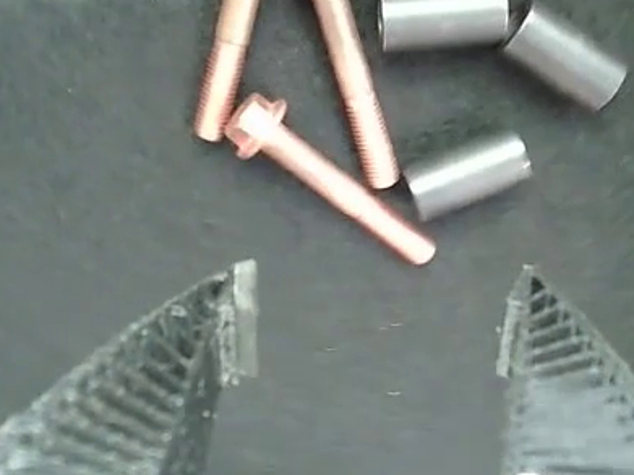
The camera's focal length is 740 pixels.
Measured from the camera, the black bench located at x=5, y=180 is 22 centimetres away.
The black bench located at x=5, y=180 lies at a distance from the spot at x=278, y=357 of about 10 centimetres.
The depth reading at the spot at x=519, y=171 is 21 centimetres.
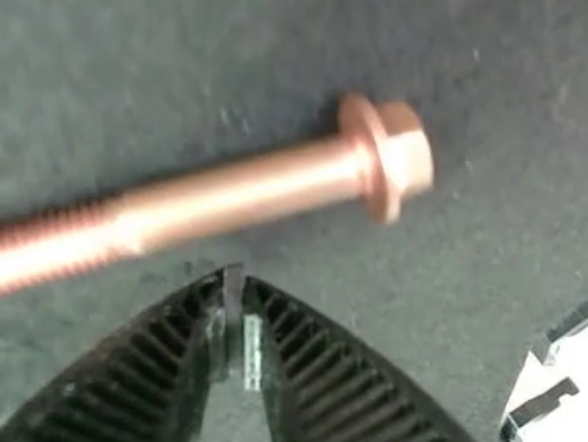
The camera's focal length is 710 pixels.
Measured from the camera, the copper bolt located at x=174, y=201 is 12 centimetres away.
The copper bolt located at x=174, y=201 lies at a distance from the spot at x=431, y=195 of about 6 centimetres.
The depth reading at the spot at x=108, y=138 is 11 centimetres.
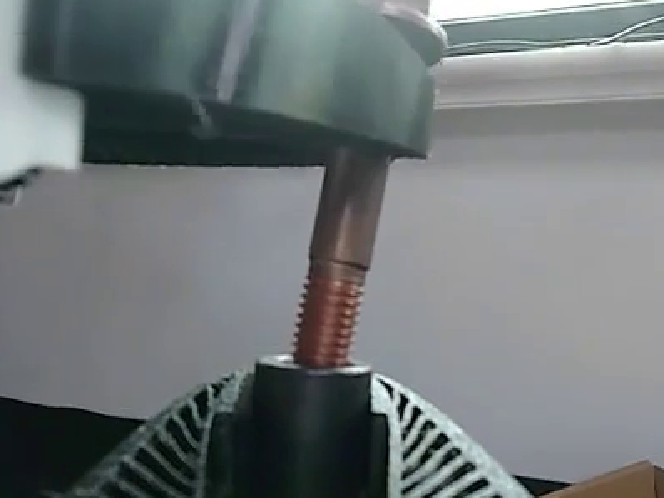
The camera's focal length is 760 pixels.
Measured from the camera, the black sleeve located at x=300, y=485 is 12 centimetres away.
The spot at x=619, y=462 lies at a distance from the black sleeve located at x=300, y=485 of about 42 centimetres.
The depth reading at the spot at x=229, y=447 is 12 centimetres.
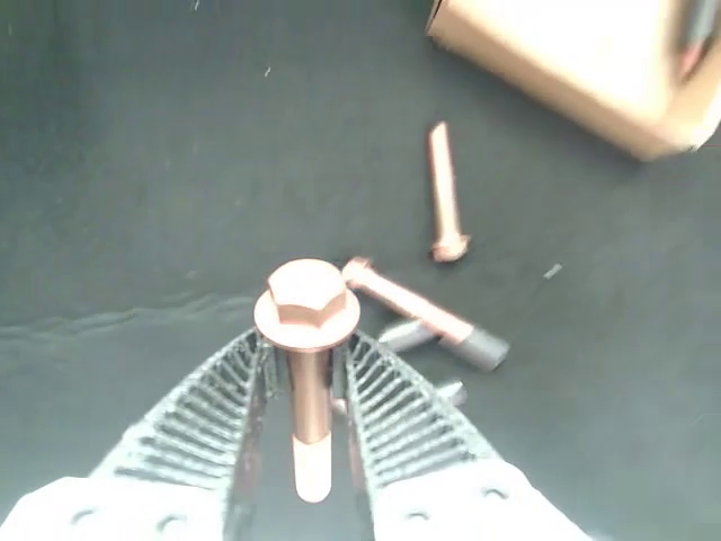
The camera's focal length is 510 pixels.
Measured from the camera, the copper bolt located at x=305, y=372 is 12 centimetres away.
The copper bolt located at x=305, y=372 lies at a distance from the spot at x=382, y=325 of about 17 centimetres.
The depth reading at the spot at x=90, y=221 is 29 centimetres.
